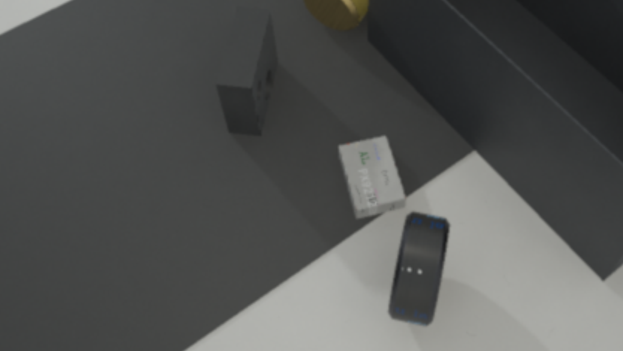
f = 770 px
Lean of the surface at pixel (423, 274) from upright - 63°
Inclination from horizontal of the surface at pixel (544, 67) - 0°
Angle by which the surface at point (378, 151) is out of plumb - 90°
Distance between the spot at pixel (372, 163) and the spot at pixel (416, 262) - 13.7cm
